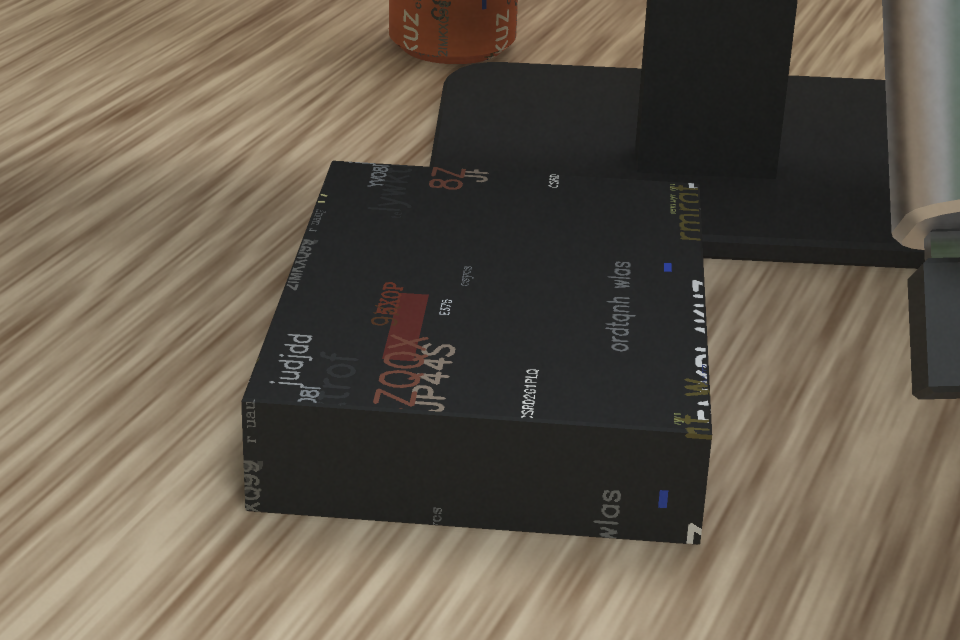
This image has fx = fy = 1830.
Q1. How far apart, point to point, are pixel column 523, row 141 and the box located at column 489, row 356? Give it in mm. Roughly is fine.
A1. It's about 227 millimetres.

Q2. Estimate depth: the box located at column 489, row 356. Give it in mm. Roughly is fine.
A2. About 539 millimetres.

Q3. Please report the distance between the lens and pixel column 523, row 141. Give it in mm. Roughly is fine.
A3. The depth is 749 millimetres.

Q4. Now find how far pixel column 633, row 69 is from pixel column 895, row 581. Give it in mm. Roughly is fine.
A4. Roughly 364 millimetres in a straight line.

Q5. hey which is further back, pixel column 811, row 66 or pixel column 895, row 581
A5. Pixel column 811, row 66, it's more distant.

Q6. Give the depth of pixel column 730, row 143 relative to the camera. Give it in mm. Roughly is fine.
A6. 718 millimetres.

